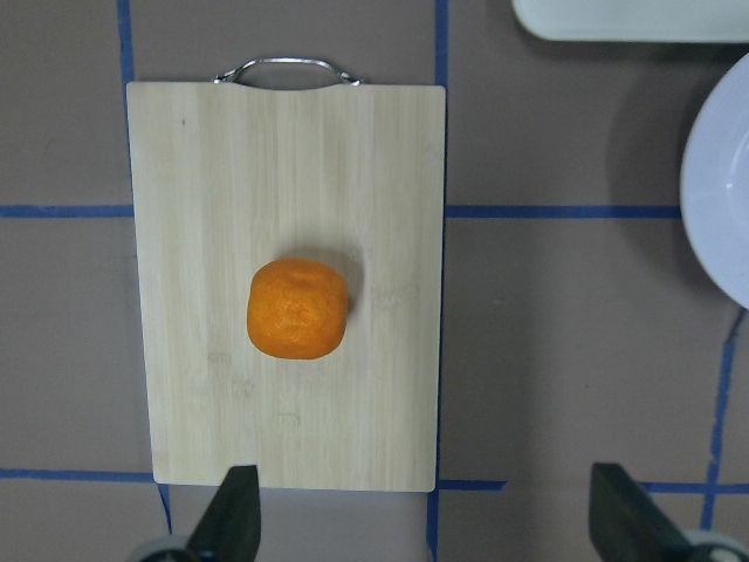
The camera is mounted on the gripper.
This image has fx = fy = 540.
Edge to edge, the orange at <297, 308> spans 7cm.
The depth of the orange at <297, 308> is 35cm.
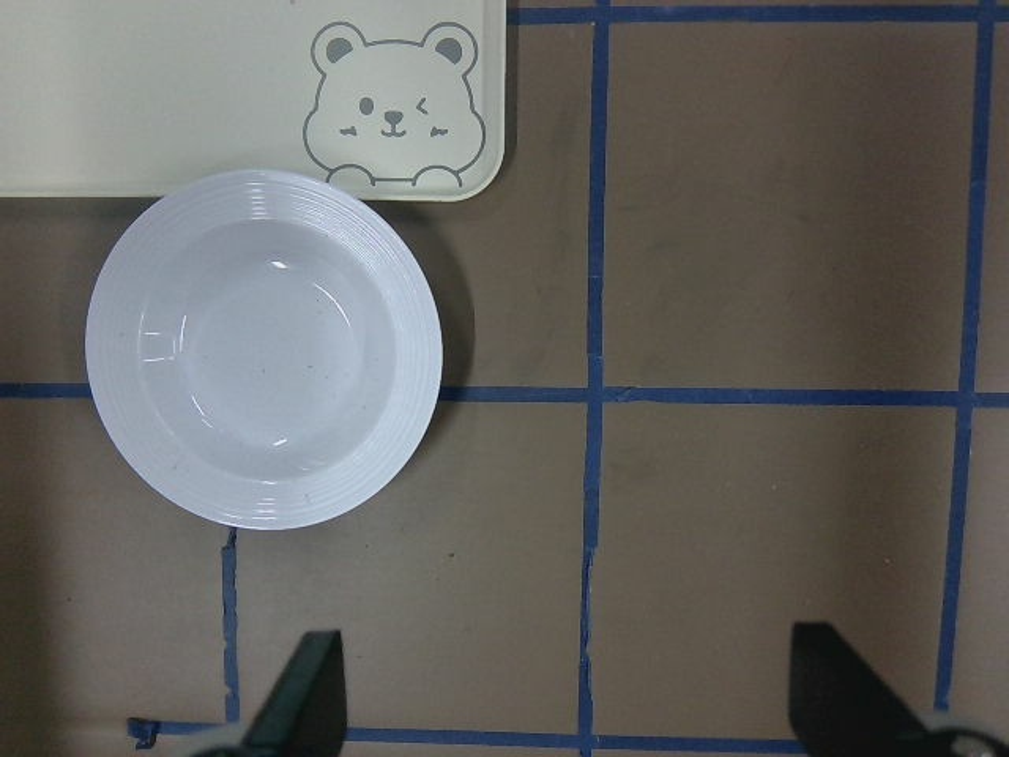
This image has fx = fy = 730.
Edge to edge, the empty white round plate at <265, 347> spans 22cm.
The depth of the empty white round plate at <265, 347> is 48cm.
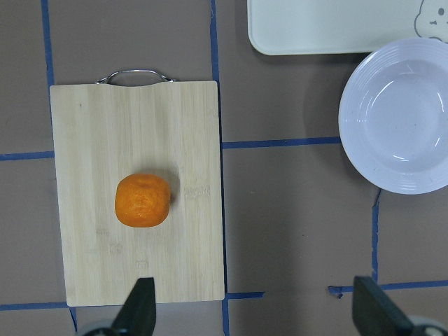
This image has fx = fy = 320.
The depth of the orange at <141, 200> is 43cm.
